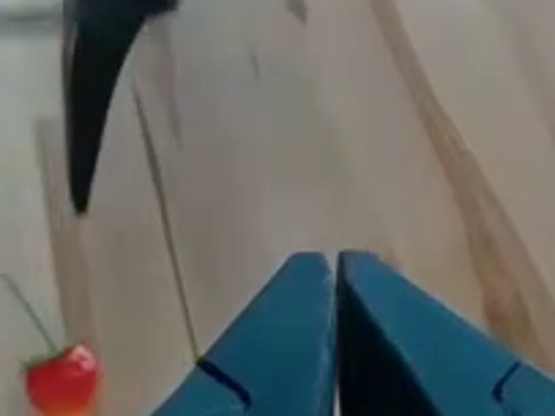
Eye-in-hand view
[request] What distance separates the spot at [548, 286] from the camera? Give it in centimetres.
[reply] Looks like 36.1 cm.
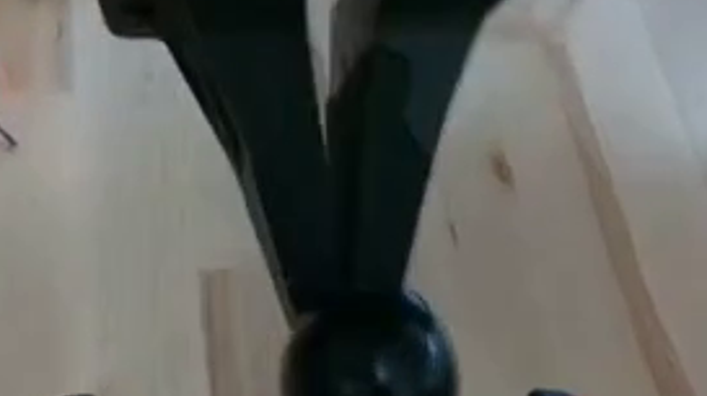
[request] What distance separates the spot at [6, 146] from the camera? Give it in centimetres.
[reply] Looks like 30.6 cm.
